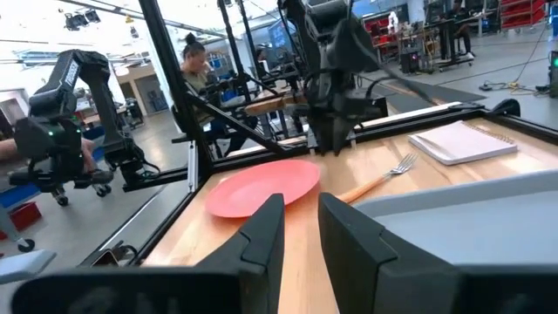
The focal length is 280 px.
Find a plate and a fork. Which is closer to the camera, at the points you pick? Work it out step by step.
Plate: at (288, 177), depth: about 64.6 cm
Fork: at (405, 162), depth: about 56.1 cm
Comparison: 56.1 < 64.6
Answer: fork
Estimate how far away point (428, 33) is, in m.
4.783
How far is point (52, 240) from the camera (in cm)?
289.6
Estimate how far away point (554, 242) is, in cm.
28.7
